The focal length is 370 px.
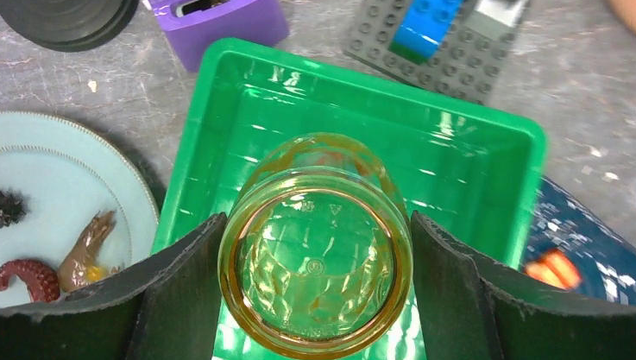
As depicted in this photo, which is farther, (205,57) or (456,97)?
(456,97)

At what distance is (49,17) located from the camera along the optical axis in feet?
0.959

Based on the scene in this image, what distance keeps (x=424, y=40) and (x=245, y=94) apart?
14.7 cm

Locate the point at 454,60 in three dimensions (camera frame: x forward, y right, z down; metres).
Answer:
(0.308, 0.115, -0.100)

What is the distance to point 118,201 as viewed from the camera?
29.6cm

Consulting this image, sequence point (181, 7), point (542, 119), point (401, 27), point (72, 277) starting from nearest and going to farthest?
point (181, 7) → point (401, 27) → point (72, 277) → point (542, 119)

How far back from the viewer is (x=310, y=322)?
0.121 m

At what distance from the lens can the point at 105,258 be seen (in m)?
0.304

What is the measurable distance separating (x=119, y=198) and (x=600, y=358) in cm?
31.5

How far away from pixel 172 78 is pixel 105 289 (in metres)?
0.268

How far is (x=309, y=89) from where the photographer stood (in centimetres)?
28.5

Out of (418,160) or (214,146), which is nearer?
(214,146)

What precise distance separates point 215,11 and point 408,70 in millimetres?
158

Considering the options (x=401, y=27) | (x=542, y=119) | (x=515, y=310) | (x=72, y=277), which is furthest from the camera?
(x=542, y=119)

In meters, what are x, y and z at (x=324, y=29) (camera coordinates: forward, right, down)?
(0.315, 0.005, -0.128)

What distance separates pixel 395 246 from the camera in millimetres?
120

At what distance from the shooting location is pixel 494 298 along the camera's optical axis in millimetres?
75

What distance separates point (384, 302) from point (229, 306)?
0.164ft

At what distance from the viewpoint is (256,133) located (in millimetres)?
309

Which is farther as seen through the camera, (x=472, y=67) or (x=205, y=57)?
(x=472, y=67)

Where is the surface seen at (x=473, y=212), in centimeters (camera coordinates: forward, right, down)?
(30.9, 13.0, 2.7)

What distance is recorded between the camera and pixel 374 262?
0.394 feet

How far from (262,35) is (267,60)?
50mm
